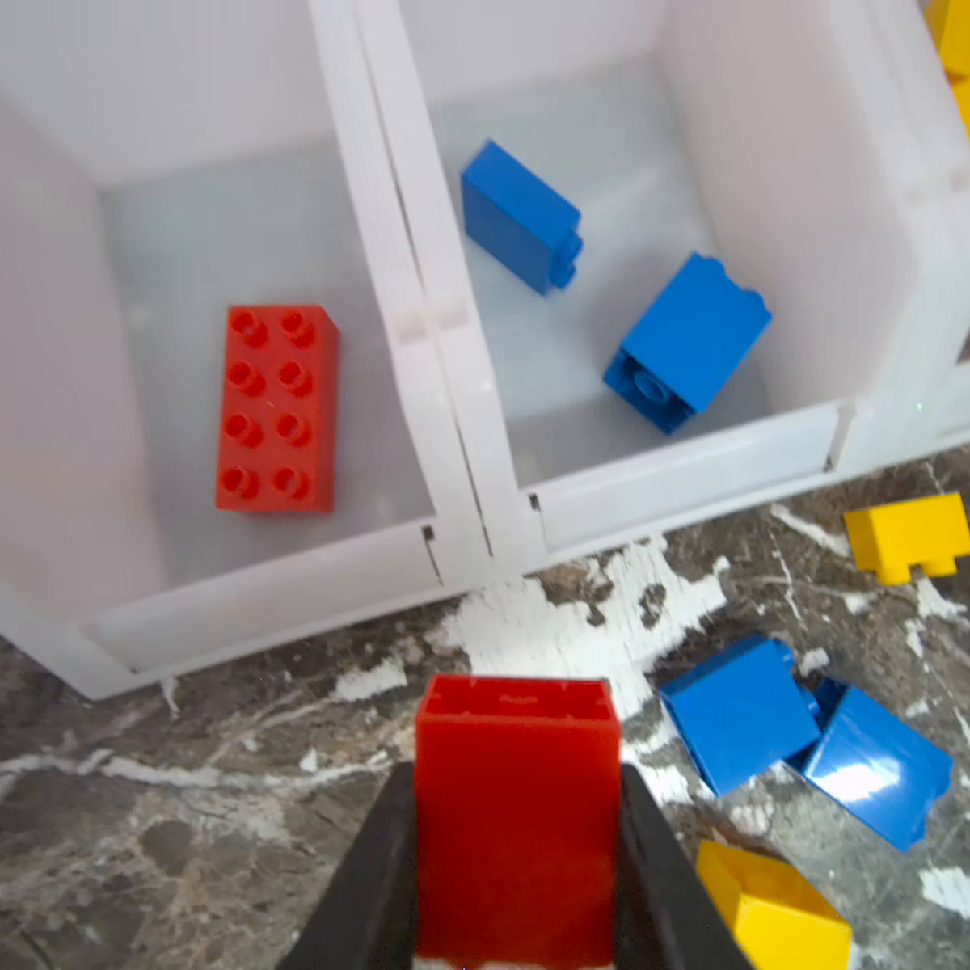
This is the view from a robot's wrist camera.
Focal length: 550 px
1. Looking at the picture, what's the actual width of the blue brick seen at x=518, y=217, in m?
approximately 0.030 metres
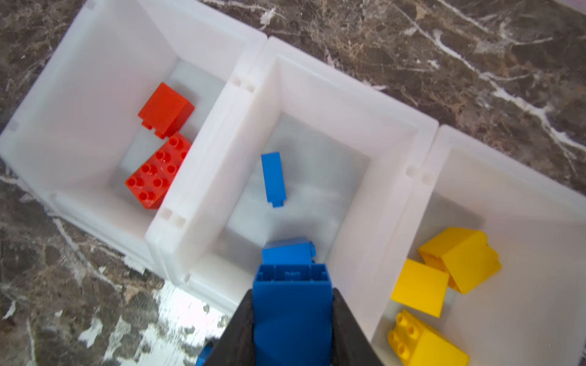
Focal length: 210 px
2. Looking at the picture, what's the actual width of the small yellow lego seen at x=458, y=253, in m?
approximately 0.043 metres
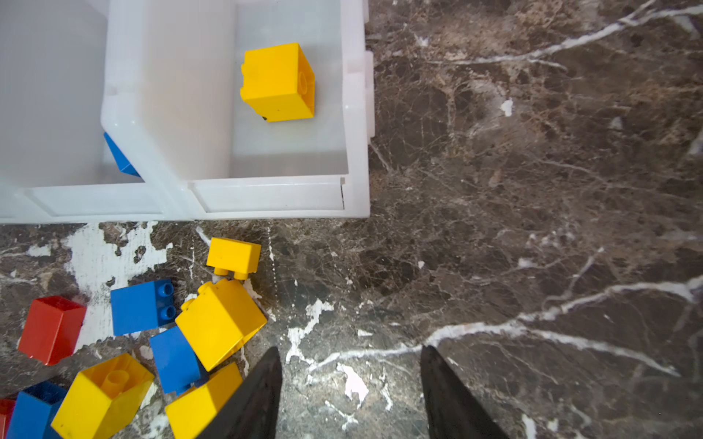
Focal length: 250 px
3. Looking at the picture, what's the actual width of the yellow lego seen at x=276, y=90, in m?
approximately 0.050 metres
